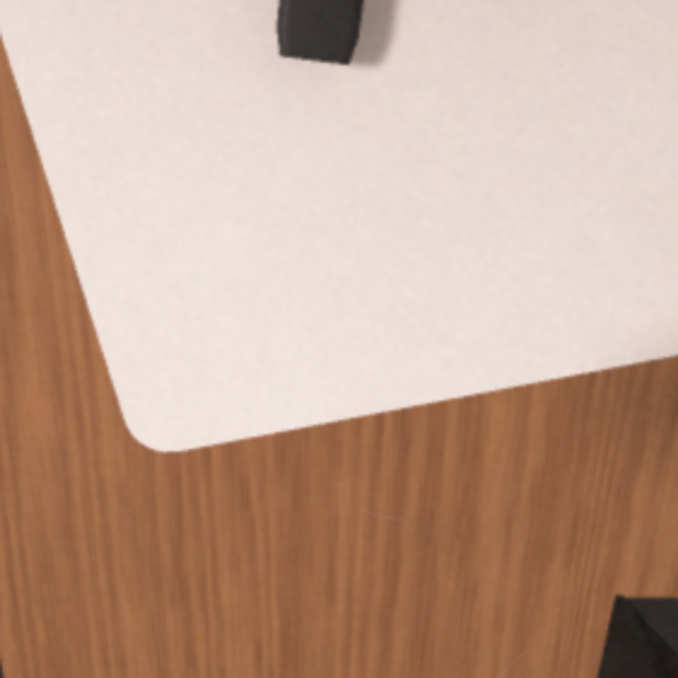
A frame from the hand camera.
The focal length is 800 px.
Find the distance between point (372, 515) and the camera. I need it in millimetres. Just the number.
237

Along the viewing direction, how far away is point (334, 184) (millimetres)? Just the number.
203

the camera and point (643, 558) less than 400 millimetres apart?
Yes.

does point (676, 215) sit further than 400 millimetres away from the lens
No.

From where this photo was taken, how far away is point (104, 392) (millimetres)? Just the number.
217

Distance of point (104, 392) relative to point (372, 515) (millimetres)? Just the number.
86

